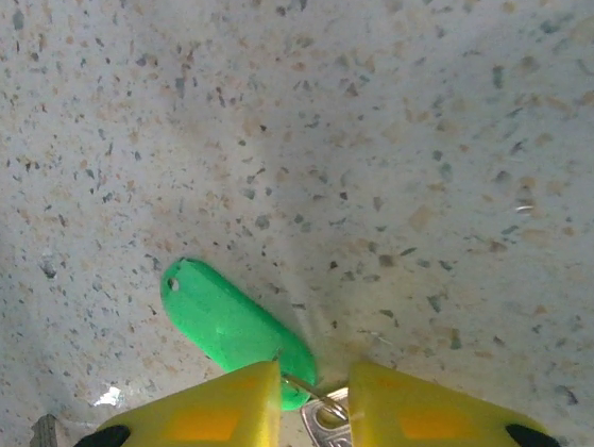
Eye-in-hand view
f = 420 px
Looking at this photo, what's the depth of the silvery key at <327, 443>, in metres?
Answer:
about 0.104 m
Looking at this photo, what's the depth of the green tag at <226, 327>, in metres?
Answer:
about 0.104 m
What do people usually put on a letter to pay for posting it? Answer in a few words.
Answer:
A postage stamp
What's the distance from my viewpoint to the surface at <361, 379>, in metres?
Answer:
about 0.079 m
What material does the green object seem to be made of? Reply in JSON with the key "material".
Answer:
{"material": "plastic"}
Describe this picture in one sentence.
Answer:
Two yellow and orange gripper fingers are at a green key tag with a metal ring and a silvery metal piece, lying on a speckled surface.
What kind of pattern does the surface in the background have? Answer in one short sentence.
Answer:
It is pale and covered in scattered grey, tan and brown speckles.
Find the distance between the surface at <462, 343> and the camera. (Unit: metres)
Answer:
about 0.082 m
